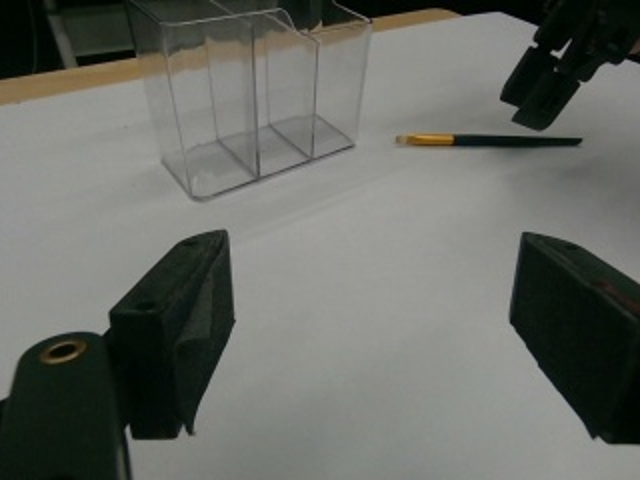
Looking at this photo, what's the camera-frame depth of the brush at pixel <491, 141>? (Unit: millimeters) Roughly 329 mm from the viewpoint.
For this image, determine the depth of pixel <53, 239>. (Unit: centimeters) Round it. Close to 23 cm.
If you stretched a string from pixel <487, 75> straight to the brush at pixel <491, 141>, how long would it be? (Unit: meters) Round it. My estimate is 0.15 m.
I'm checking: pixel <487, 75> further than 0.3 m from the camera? yep
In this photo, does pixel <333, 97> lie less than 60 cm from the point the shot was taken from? yep
